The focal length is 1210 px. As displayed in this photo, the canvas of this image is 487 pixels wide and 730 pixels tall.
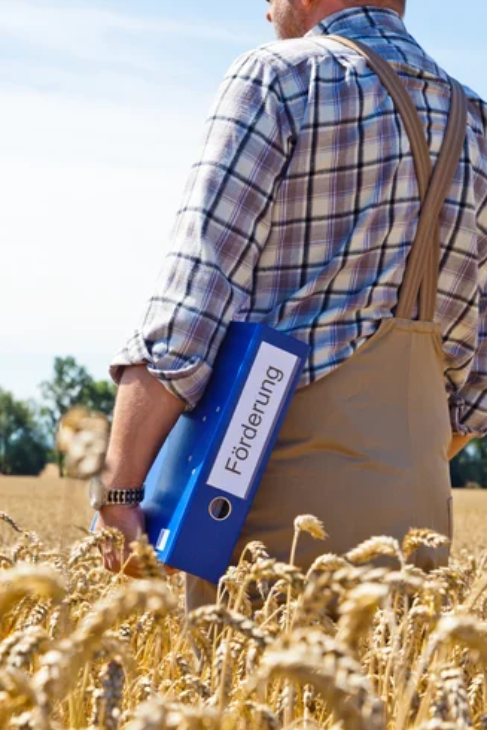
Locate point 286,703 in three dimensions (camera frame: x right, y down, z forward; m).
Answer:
(0.07, 0.54, 1.91)

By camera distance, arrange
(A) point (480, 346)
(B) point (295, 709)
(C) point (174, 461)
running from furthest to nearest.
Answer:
(A) point (480, 346), (C) point (174, 461), (B) point (295, 709)

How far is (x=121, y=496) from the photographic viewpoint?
2992mm

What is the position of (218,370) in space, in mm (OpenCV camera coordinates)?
(-62, 13, 2968)

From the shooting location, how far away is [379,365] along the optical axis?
9.93 feet

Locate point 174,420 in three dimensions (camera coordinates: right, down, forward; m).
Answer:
(-0.17, 0.14, 2.99)

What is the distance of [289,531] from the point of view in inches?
118

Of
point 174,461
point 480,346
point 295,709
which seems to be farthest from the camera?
point 480,346

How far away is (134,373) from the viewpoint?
3.00 m

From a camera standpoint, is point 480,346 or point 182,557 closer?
point 182,557

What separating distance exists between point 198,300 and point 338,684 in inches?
74.5

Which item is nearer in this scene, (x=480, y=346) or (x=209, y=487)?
(x=209, y=487)

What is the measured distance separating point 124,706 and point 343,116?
1.51 meters

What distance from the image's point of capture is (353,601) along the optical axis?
118 centimetres

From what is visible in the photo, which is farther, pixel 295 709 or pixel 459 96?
pixel 459 96

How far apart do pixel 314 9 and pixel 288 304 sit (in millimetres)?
901

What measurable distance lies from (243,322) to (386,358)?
389 mm

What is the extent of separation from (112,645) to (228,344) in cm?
156

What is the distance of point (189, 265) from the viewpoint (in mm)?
2953

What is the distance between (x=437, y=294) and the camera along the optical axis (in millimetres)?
3175

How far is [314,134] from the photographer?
301 cm

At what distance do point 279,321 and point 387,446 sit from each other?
415mm

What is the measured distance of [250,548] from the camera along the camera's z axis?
2.80m
